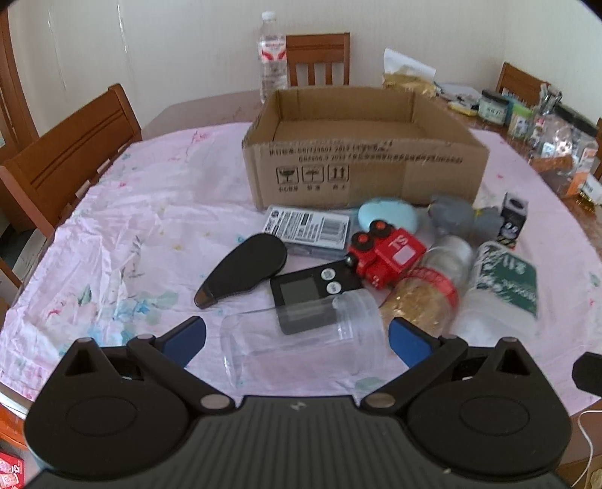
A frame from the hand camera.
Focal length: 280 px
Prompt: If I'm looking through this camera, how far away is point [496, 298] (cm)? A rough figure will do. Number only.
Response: 15

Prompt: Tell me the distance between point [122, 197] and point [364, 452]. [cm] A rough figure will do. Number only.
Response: 40

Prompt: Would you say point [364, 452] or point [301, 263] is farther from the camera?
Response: point [301, 263]

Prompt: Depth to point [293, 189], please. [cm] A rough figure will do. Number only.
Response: 27

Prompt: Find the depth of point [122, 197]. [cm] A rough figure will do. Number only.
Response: 33

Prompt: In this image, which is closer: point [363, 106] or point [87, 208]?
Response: point [87, 208]

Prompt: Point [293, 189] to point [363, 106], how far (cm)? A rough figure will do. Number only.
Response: 26

